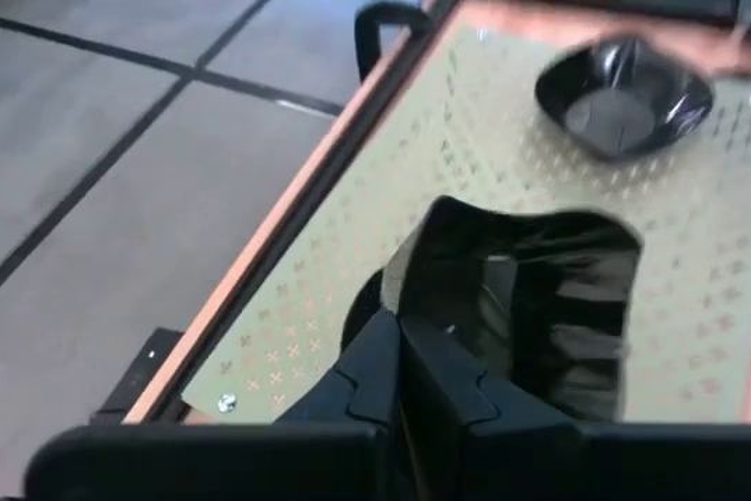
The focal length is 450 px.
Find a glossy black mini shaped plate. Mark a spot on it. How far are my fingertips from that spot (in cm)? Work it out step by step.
Where the fingertips would meet: pixel (399, 335), depth ≈ 11.0 cm
Glossy black mini shaped plate: pixel (625, 98), depth ≈ 25.7 cm
Forward = object depth − fingertip depth = 25.7 − 11.0 = 14.7 cm
Right of the fingertips ≈ 14.4 cm
Down from the fingertips ≈ -11.0 cm
Straight-line distance = √(forward² + right² + down²) = √(14.7² + 14.4² + (-11.0)²) = 23.3 cm
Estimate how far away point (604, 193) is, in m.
0.245
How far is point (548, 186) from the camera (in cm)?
25.3
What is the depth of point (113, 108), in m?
2.029
